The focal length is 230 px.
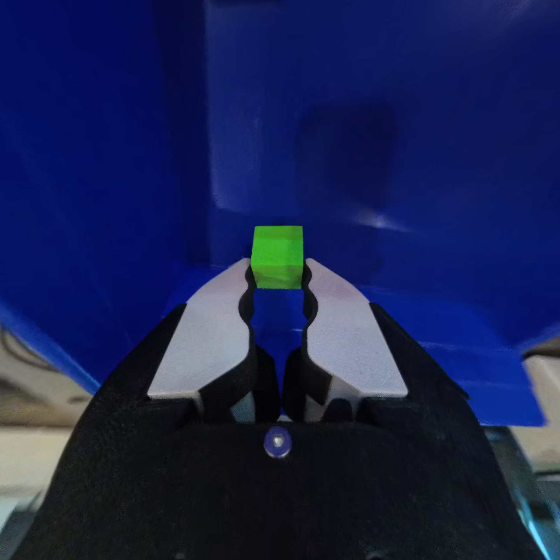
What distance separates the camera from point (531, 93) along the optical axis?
0.11 meters

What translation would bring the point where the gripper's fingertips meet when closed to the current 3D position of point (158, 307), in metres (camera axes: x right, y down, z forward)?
(-0.075, 0.027, 0.002)

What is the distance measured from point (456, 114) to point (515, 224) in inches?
3.82

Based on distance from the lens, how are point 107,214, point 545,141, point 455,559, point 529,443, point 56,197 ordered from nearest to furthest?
1. point 455,559
2. point 56,197
3. point 107,214
4. point 545,141
5. point 529,443

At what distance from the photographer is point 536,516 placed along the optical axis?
2.75m

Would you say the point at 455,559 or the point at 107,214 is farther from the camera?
the point at 107,214

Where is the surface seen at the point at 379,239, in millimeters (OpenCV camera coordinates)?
(71, -29, 168)

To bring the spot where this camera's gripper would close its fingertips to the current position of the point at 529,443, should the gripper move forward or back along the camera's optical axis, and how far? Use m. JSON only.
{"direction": "forward", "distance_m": 1.733}

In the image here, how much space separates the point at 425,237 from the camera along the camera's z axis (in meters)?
0.17

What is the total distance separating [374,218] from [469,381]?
13.7 cm

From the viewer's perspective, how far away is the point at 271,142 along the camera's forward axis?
121mm

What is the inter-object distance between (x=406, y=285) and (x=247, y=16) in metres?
0.20

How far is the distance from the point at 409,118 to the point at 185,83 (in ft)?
0.34

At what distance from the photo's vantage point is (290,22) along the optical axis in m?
0.09

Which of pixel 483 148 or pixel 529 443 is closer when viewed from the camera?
pixel 483 148

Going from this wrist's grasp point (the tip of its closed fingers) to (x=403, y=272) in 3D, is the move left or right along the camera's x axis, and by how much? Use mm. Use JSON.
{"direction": "right", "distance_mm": 102}

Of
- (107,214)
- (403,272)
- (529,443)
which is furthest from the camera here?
(529,443)

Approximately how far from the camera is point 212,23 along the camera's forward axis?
0.09 m

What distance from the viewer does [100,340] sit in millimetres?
96

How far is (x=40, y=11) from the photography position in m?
0.05

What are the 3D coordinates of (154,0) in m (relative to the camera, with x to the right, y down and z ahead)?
(-0.046, -0.102, 0.086)

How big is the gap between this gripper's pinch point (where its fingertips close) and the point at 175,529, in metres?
0.12

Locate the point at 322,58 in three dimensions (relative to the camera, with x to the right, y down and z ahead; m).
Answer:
(0.018, -0.092, 0.097)

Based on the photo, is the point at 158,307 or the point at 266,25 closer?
the point at 266,25

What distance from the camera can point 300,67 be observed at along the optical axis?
0.10 metres

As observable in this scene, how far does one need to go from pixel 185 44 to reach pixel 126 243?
0.08 metres

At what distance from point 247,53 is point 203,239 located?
0.10m
